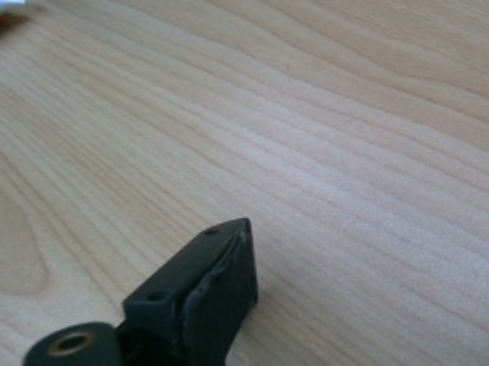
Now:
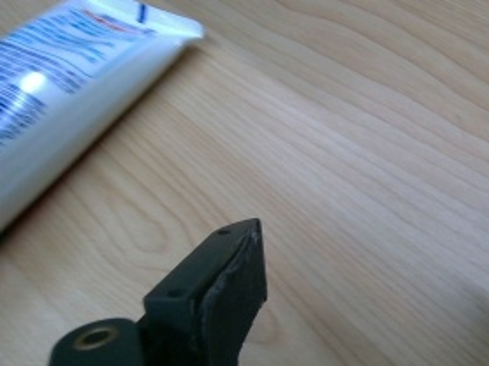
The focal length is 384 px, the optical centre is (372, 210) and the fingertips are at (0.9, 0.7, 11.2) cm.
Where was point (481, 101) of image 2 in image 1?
[313, 49]
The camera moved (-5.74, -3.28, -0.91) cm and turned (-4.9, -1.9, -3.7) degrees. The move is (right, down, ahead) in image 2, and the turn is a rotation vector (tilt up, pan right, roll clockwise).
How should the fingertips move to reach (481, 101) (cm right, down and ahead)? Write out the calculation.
Match in image 1: (313, 49)
Lens distortion: small
With the camera's turn undone = (313, 49) rotated by (4.9, 1.9, 3.7) degrees = (336, 6)
Parallax in x = 336 - 481 = -145 px
Pixels from centre = 336 - 372 = -36 px
Depth = (focal length * move right - pixels from centre * move ahead) / parallax = (384 * (-5.74) - (-36) * (-0.91)) / (-145) = (-2204.16 - 32.76) / (-145) = -2236.92 / (-145) = 15.4 cm
Right of the camera = (x - centre x) * depth / focal length = (481 - 372) * 15.4 / 384 = 4.4 cm
Down from the camera = (y - centre y) * depth / focal length = (101 - 210) * 15.4 / 384 = -4.4 cm
From the fingertips = (right, down, depth) - fingertips = (4.4, -4.4, 15.4) - (0.9, 0.7, 11.2) = (3.5, -5.1, 4.2) cm
If I closed now, would that point be between the fingertips? no
